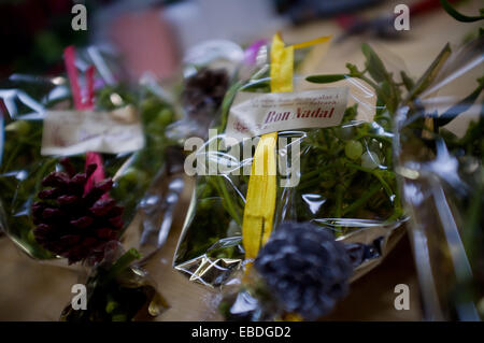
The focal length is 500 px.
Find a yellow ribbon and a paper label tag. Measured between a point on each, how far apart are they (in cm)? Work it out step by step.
Yellow ribbon: pixel (266, 157), depth ≈ 27.8 cm
Paper label tag: pixel (285, 111), depth ≈ 28.9 cm
Gap in the image plane ≈ 2.9 cm
Depth gap = 28.9 - 27.8 = 1.1 cm
Distance = √(gap in the image plane² + depth gap²) = √(2.9² + 1.1²) = 3.1 cm
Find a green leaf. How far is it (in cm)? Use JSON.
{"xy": [326, 79], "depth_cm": 29.5}
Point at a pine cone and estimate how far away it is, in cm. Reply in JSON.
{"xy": [75, 215], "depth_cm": 27.9}
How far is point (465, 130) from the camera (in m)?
0.275
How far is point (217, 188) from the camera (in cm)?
29.0
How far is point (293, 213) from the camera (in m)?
0.276
